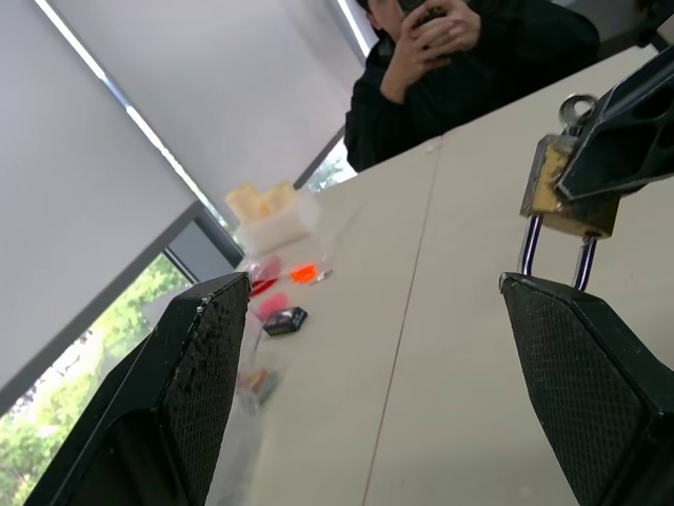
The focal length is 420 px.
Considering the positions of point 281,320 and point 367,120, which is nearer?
point 281,320

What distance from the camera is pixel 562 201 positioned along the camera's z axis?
0.355 ft

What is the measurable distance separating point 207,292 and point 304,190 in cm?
62.2

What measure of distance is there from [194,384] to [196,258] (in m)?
0.953

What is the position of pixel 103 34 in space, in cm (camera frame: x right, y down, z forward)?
(-49.8, -47.3, 87.8)

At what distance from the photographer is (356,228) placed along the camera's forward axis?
582mm

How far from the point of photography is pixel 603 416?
6.4cm

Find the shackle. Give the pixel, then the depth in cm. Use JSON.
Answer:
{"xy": [529, 242], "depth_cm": 12.6}

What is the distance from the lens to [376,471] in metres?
0.263

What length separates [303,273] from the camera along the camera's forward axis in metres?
0.550

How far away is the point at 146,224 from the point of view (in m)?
0.840

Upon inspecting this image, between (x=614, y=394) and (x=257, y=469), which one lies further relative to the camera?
(x=257, y=469)

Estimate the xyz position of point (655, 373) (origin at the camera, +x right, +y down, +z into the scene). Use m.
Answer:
(0.047, 0.017, 0.060)

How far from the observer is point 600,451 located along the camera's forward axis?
0.213ft

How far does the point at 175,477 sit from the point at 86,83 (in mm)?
995

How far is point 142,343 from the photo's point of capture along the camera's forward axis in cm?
7.3

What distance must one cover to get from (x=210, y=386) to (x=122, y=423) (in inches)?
0.74

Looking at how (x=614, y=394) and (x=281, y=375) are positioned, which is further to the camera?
(x=281, y=375)
